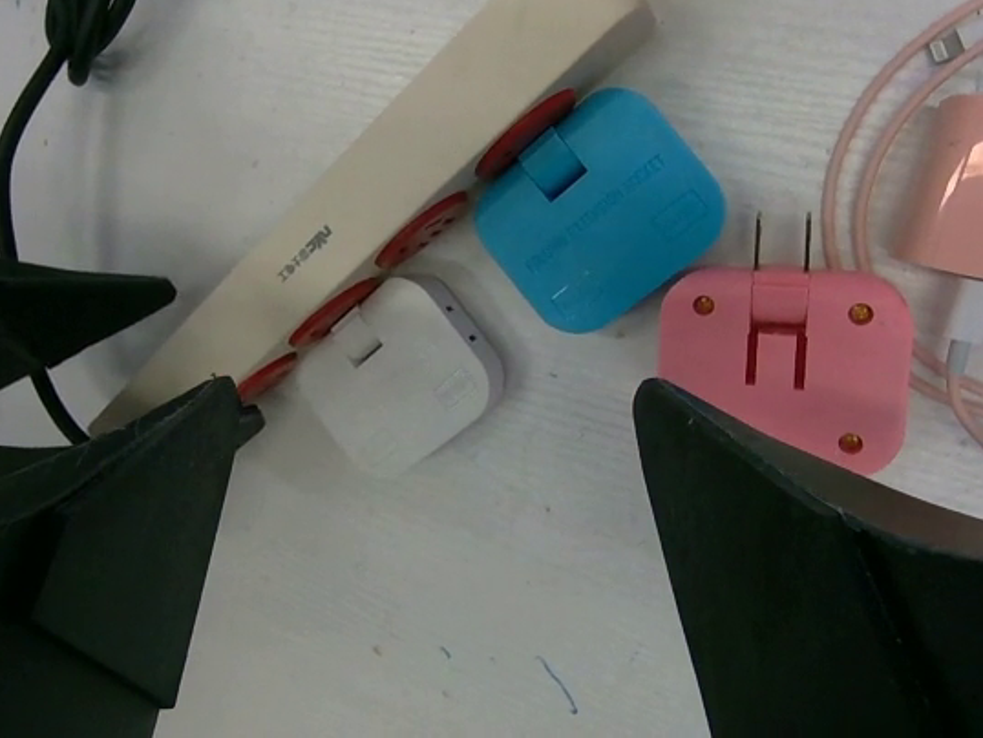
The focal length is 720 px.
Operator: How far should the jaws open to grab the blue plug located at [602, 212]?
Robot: It's about 0.064 meters across.
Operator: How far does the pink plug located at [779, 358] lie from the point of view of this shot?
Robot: The camera is 0.199 meters from the pink plug located at [779, 358].
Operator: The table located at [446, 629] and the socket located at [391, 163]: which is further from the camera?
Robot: That would be the table.
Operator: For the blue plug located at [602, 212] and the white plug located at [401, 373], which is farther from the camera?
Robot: The white plug sits farther back.
